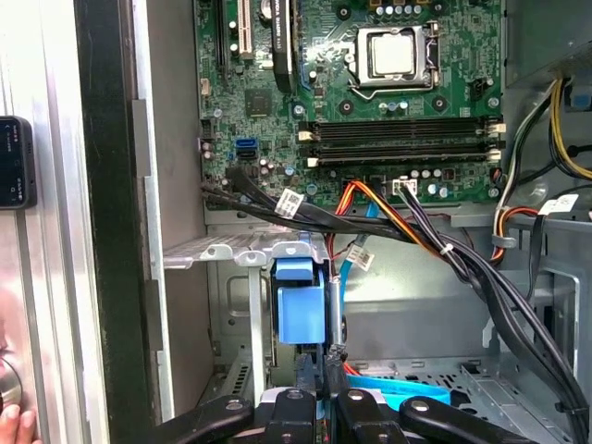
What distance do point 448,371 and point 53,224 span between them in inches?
14.81

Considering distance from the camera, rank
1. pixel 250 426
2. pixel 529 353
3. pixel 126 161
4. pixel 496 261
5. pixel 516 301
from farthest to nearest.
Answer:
pixel 496 261 > pixel 516 301 > pixel 529 353 > pixel 126 161 > pixel 250 426

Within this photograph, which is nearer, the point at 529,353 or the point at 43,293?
the point at 529,353

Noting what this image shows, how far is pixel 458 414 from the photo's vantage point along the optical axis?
4.05 inches

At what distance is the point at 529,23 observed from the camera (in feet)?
0.882

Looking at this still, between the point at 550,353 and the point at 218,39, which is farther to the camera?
the point at 218,39

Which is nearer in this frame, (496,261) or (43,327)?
(496,261)

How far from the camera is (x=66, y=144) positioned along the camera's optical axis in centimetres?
32.1

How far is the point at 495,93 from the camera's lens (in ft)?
0.958

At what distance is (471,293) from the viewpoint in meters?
0.323

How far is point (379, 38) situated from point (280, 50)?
104 millimetres

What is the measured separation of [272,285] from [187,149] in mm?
144

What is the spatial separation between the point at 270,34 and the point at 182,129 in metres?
0.110

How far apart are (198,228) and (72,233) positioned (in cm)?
13.1

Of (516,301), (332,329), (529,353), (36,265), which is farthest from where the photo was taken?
(36,265)

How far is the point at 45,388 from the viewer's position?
0.341 meters

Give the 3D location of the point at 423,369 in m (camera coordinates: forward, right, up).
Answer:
(0.322, 0.113, -0.127)

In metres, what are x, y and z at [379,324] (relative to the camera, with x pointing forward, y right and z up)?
(0.327, 0.075, -0.088)

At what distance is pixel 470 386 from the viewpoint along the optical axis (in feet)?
0.965

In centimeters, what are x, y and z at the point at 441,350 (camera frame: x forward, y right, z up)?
(32.8, 13.1, -11.2)

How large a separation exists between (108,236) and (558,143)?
30.2 cm

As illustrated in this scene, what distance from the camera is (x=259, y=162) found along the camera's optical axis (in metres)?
0.298

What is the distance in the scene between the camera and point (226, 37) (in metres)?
0.292
